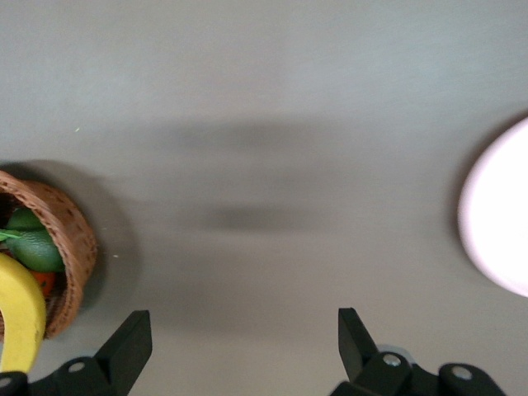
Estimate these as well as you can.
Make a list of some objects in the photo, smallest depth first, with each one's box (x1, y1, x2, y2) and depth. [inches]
white round plate: [458, 119, 528, 297], 12.3 in
yellow banana: [0, 253, 46, 373], 13.8 in
green avocado: [5, 229, 64, 272], 14.2 in
green avocado: [5, 208, 45, 231], 14.3 in
brown wicker basket: [0, 171, 97, 338], 15.3 in

